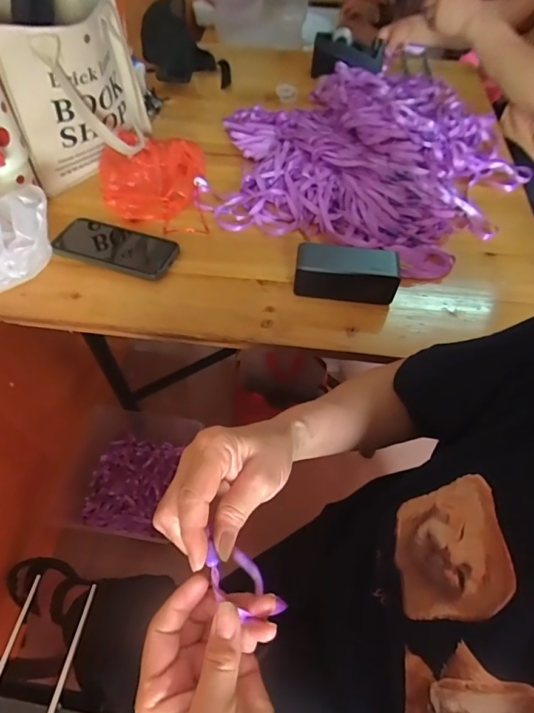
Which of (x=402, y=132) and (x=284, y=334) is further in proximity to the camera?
(x=402, y=132)

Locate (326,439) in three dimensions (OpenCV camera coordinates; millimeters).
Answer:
(54, 76, 388)

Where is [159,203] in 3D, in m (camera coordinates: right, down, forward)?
(-0.167, -0.237, 0.657)

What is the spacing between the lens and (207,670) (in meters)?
0.245

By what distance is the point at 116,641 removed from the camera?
668mm

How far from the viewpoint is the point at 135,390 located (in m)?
1.157

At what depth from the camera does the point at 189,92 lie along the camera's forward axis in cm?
90.9

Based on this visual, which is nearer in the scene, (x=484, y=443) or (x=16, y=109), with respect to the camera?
(x=484, y=443)

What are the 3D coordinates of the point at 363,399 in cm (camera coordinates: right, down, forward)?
(9.4, 4.2, 41.2)

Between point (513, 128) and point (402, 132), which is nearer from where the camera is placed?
point (402, 132)

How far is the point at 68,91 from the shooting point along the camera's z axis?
56.6 cm

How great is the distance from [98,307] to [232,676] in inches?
17.23

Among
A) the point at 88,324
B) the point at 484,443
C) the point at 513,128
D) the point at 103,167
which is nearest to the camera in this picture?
the point at 484,443

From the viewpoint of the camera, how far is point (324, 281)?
542 millimetres

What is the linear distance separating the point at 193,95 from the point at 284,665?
101.1 centimetres

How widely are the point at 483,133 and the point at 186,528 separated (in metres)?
0.886

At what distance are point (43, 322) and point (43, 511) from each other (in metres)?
0.647

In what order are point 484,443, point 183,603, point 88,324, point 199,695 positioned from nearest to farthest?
1. point 199,695
2. point 183,603
3. point 484,443
4. point 88,324

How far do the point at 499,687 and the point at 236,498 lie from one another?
18.3 cm

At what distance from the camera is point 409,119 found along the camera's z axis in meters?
0.690

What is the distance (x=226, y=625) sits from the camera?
0.846ft

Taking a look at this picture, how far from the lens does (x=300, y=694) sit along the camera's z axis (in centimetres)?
44.2

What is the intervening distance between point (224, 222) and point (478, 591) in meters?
0.548
